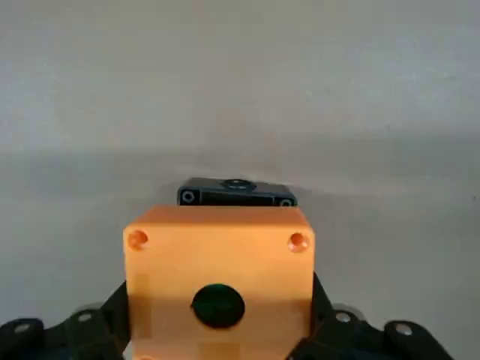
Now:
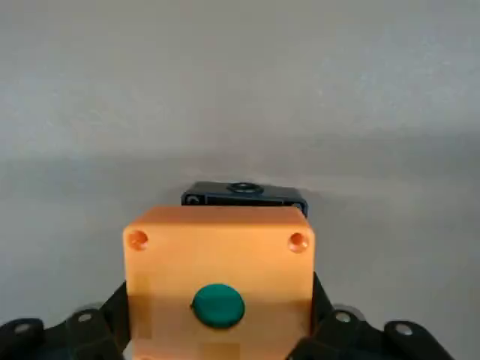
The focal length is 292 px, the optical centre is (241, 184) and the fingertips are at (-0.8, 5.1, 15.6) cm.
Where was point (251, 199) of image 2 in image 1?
[244, 195]
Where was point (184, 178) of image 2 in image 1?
[178, 174]
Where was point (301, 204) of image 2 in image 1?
[291, 200]
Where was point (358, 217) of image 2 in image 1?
[348, 215]
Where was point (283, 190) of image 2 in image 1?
[274, 186]
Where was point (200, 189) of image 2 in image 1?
[195, 184]
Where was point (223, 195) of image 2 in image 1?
[217, 190]
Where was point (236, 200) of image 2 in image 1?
[230, 196]
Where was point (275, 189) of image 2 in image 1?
[267, 186]
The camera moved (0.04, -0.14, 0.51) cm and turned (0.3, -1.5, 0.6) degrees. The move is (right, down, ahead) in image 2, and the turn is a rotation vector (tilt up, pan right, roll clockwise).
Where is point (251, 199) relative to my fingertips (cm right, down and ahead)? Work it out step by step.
Same point in image 1: (244, 195)
Lens distortion: small
Corrected for the turn = (244, 195) rotated by (-0.3, 1.5, -0.6) degrees = (252, 196)
Disparity in y = 196 - 199 = -3 px, too small to triangulate
Estimated depth: about 15.9 cm
Right of the camera = (x - centre x) * depth / focal length = (251 - 241) * 15.9 / 292 = 0.5 cm
Down from the camera = (y - centre y) * depth / focal length = (199 - 184) * 15.9 / 292 = 0.8 cm
From the fingertips = (right, down, depth) - fingertips = (0.5, 0.8, 15.9) - (-0.8, 5.1, 15.6) = (1.3, -4.3, 0.3) cm
Would the fingertips close on that exact spot? no
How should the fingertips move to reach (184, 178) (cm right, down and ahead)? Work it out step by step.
Same point in image 1: (178, 174)
Lens distortion: small
Corrected for the turn = (178, 174) rotated by (-0.3, 1.5, -0.6) degrees = (186, 176)
Disparity in x = 186 - 184 = 2 px, too small to triangulate
Estimated depth: about 19.0 cm
Right of the camera = (x - centre x) * depth / focal length = (184 - 241) * 19.0 / 292 = -3.7 cm
Down from the camera = (y - centre y) * depth / focal length = (178 - 184) * 19.0 / 292 = -0.4 cm
From the fingertips = (right, down, depth) - fingertips = (-3.7, -0.4, 19.0) - (-0.8, 5.1, 15.6) = (-2.9, -5.5, 3.4) cm
Would the fingertips close on that exact spot? no
